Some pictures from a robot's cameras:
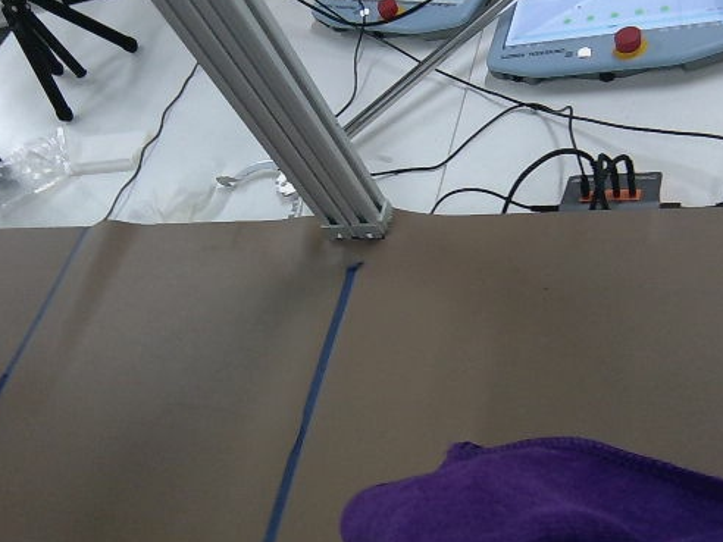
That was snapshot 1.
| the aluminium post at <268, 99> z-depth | 52.1 cm |
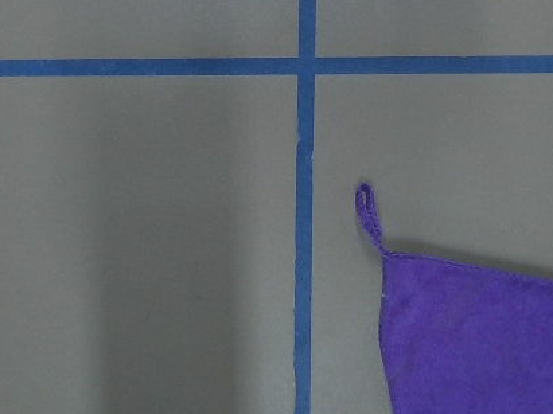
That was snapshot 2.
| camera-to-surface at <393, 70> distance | 35.8 cm |
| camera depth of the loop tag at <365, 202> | 36.4 cm |
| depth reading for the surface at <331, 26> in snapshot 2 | 35.9 cm |
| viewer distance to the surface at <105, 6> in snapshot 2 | 36.6 cm |
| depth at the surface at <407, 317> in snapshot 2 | 36.5 cm |
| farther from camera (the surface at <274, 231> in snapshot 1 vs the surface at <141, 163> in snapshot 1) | the surface at <141, 163> in snapshot 1 |
